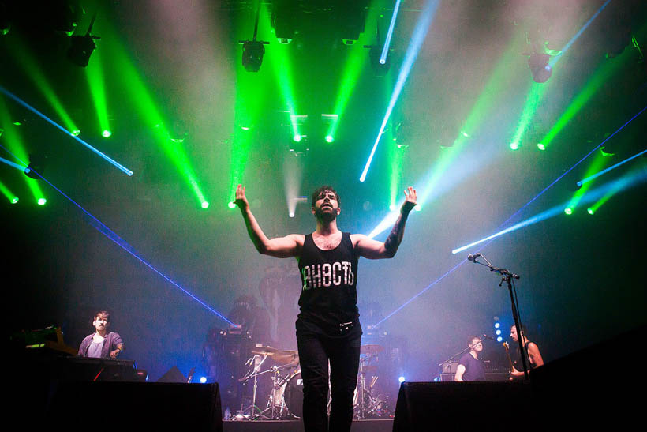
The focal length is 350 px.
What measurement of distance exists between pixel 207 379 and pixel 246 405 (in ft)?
4.19

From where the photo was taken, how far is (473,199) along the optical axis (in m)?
11.5

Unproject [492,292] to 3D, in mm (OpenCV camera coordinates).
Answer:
(5539, 2505, 11539)

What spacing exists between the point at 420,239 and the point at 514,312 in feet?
25.3

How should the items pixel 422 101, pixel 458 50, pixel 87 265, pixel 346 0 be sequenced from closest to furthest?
pixel 346 0, pixel 458 50, pixel 422 101, pixel 87 265

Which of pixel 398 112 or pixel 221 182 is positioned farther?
pixel 221 182

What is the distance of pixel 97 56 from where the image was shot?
23.2ft

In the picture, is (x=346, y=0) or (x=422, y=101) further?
(x=422, y=101)

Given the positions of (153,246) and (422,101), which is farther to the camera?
(153,246)

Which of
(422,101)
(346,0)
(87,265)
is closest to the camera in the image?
(346,0)

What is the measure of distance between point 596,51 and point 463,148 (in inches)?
141

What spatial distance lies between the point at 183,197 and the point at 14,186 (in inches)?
162

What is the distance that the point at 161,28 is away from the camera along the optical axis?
256 inches

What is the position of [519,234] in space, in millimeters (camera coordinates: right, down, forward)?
(6204, 574, 11156)

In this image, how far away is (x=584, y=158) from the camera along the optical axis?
8.96 metres

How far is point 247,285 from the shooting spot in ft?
37.0

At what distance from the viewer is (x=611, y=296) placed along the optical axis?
8.63 m

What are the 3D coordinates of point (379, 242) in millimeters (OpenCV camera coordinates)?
(503, 242, 3186)

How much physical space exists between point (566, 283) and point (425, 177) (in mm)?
4797

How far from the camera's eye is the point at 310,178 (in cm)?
1141

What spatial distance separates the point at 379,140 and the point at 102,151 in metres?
7.60

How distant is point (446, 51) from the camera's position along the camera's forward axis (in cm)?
691

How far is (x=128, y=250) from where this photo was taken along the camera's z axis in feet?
35.2
